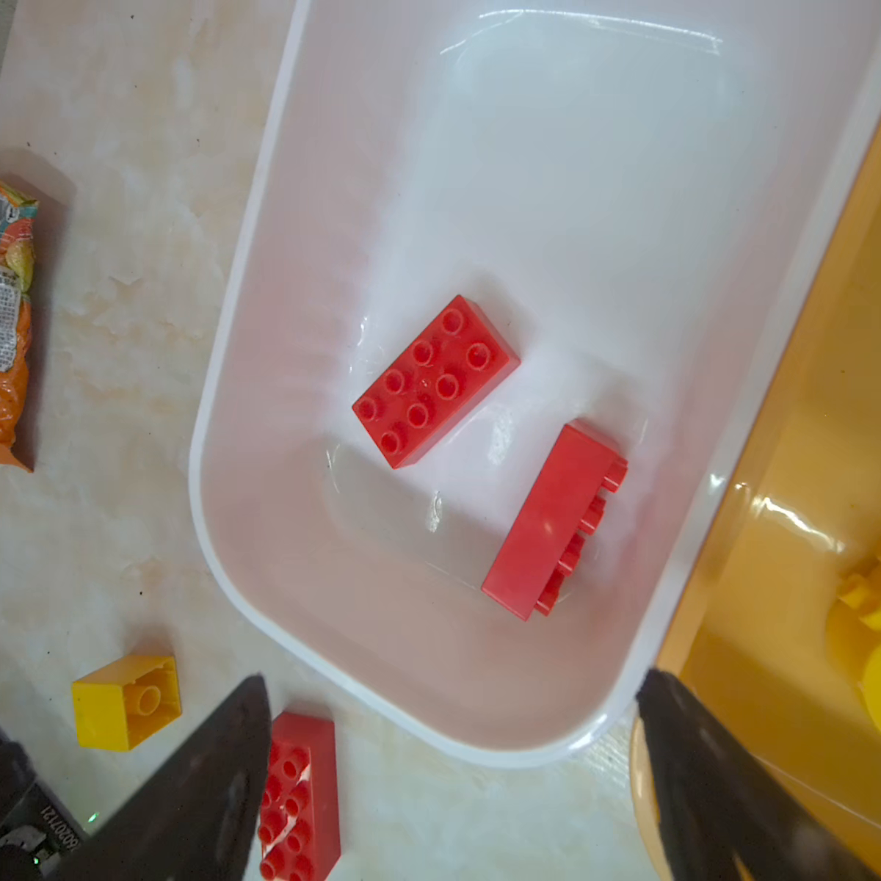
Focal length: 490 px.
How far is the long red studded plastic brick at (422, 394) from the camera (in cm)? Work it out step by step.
True size ≈ 6.2 cm
Opposite edges: (375, 442), (491, 326)
Apparent size = √((491 − 375)² + (442 − 326)²) = 164 px
Depth = focal length × true size ÷ apparent size = 490 × 6.2 ÷ 164 = 18.5 cm
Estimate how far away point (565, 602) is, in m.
0.19
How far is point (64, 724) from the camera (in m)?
0.32
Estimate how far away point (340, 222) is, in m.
0.20
